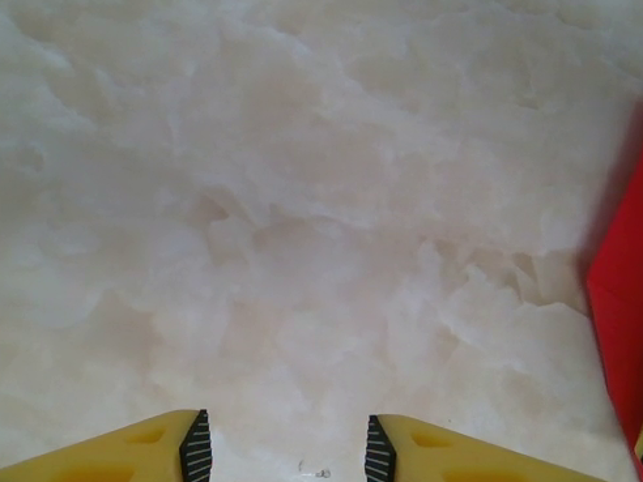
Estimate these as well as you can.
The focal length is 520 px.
Could you estimate how far the point at (105, 338) is from the camera (centimetres)?
18.0 cm.
So how far away from us is the point at (64, 318) in this picture (centimetres)?
17.8 cm.
Compute the depth of the point at (225, 220) in camera coordinates. Report lengths in centimetres.
19.5 cm.
does the point at (433, 460) sit further than 4 cm away from the lens
(yes/no)
Yes.
